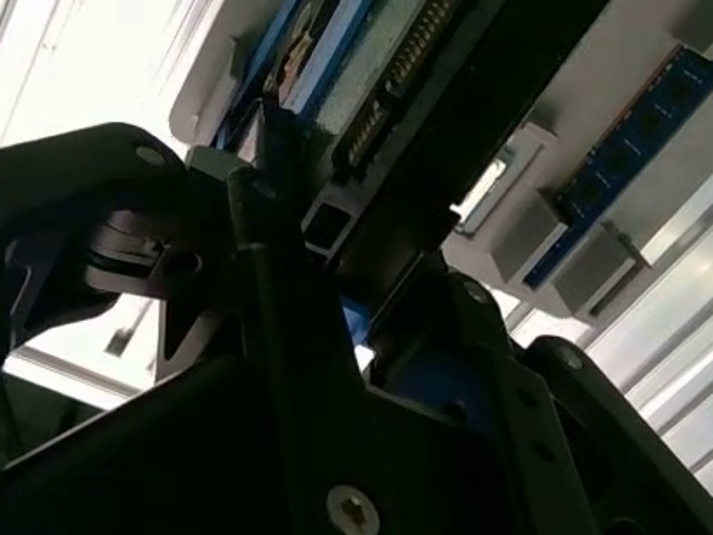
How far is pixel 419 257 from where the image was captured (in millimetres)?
119

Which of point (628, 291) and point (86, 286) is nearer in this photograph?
point (86, 286)

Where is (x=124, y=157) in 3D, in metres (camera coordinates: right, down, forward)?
(-0.035, -0.016, 0.100)

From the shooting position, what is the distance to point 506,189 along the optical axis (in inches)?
11.12

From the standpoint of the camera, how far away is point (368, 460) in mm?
74

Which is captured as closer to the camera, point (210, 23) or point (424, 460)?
point (424, 460)

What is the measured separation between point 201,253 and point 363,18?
6.4 centimetres

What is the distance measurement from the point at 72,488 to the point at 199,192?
0.056 m

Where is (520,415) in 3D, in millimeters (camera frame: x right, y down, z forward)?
(21, 19, 94)

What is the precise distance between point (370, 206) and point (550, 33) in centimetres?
3.7

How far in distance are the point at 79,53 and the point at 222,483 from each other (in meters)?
0.224

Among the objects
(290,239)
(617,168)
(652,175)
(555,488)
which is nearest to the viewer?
(555,488)

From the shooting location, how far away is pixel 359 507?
0.069 metres

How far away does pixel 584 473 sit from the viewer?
0.362 feet

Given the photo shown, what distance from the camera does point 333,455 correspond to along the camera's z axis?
72 mm

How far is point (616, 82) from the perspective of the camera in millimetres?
270

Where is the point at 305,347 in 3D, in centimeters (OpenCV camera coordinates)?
(-0.6, 1.0, 8.4)

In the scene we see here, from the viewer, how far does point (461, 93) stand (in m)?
0.104

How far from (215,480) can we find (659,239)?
0.300 m

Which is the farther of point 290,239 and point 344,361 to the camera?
point 290,239

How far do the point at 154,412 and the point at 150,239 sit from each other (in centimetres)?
3.8

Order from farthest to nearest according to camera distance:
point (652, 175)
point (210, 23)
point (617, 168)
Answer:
point (652, 175), point (617, 168), point (210, 23)

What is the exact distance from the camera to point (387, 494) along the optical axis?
7.1 cm
